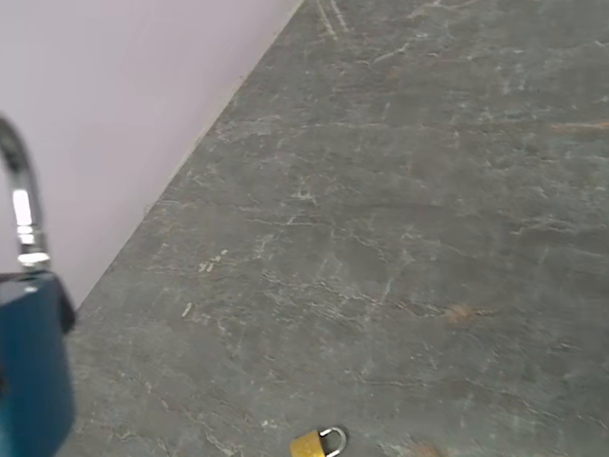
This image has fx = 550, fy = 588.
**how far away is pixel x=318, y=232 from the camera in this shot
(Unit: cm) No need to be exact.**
53

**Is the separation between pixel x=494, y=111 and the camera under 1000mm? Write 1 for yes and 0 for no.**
1

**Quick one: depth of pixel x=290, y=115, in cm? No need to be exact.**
65

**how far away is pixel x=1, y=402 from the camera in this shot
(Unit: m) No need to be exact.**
0.10

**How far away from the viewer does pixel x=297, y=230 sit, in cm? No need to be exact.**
55

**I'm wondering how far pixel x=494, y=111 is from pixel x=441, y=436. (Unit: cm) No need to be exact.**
27

